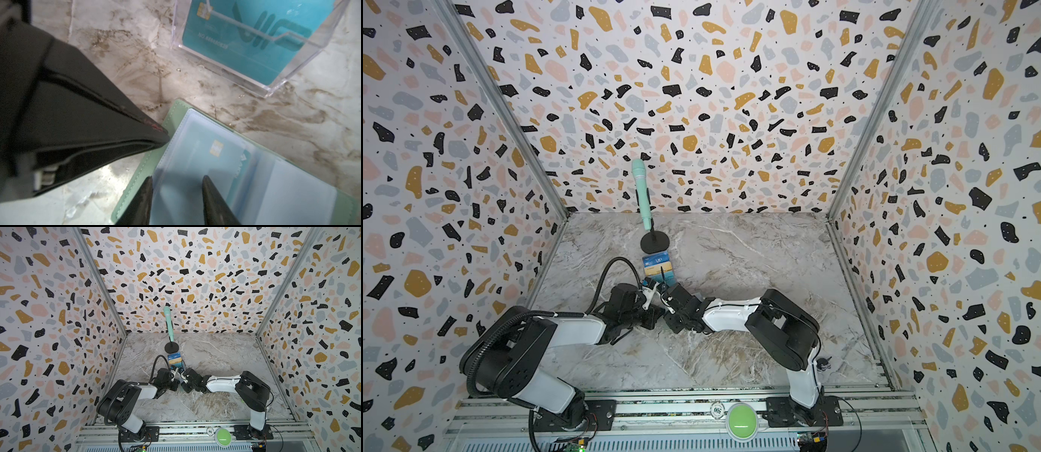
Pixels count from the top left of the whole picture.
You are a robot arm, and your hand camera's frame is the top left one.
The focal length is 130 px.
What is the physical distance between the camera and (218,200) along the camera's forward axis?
0.226 feet

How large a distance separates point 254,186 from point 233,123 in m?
0.047

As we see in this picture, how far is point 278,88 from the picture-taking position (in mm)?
118

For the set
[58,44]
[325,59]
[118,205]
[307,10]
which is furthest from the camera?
[325,59]

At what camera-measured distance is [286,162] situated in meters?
0.099

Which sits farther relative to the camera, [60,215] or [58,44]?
[60,215]

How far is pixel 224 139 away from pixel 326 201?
0.082 metres

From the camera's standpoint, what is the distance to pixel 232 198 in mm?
94

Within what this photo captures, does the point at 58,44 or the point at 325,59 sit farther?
the point at 325,59

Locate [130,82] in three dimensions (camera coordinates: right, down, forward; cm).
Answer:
(-4.6, -2.6, 12.3)

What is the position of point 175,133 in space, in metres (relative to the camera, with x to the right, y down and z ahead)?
(-0.002, 0.017, 0.106)

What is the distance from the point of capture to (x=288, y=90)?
11.8cm

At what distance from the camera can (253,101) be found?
117 millimetres

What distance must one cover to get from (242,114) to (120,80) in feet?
0.393

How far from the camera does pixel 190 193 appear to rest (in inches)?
3.78

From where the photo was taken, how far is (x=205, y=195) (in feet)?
0.281

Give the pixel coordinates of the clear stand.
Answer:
(273, 82)

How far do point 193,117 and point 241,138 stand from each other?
4.2 cm
